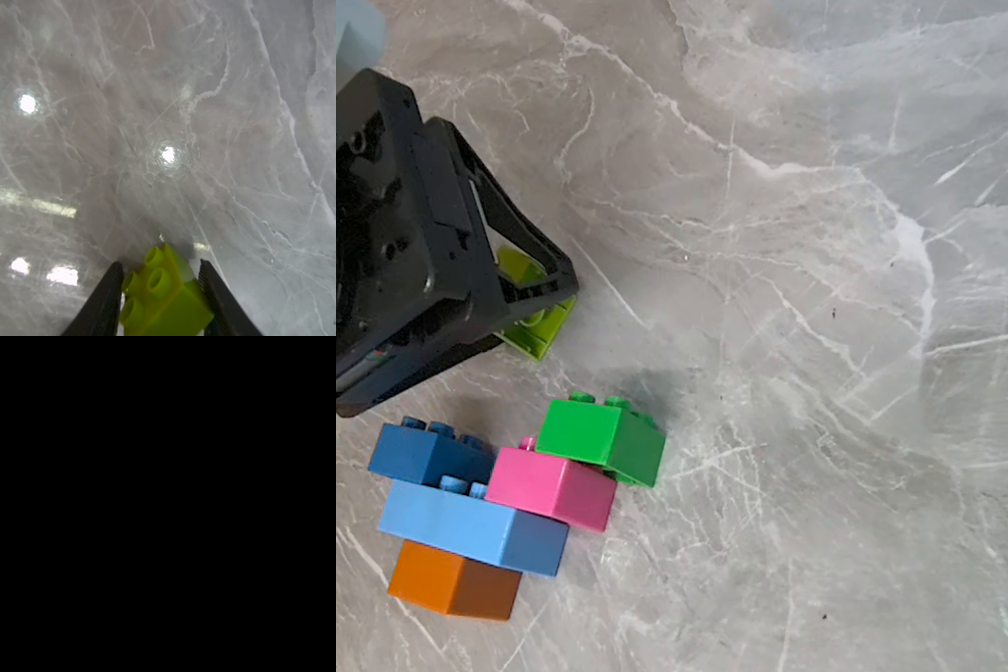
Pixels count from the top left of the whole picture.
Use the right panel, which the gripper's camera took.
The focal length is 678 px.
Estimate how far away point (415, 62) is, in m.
0.400
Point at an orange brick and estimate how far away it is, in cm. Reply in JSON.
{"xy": [454, 582], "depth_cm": 23.7}
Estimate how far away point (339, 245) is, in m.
0.189
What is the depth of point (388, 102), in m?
0.189
